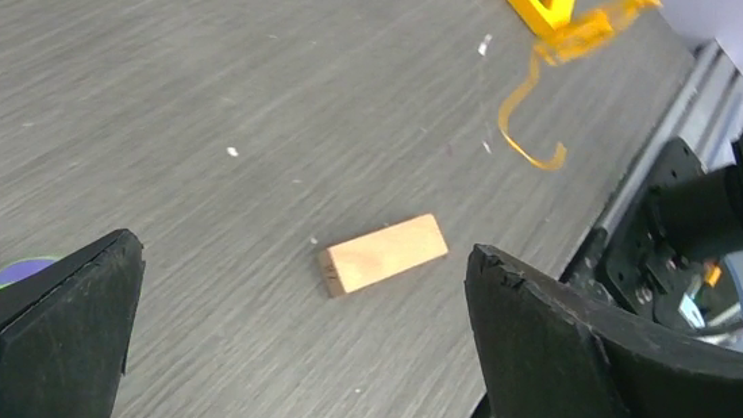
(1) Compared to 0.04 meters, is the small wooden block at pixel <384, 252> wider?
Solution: Nope.
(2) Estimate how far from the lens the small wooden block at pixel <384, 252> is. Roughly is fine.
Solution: 0.31 meters.
